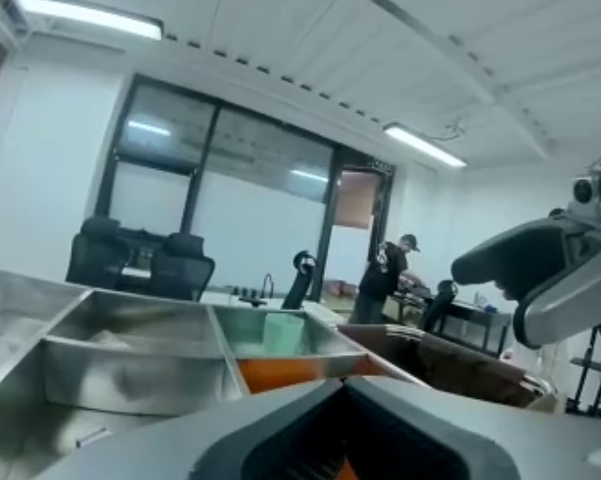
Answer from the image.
the spot at (541,24) camera range (metres):
1.05
the spot at (493,385) depth (metres):
0.45
the spot at (178,244) depth estimate (metres):
1.91
distance from the spot at (493,385) to the spot at (402,13) (metres):
1.89
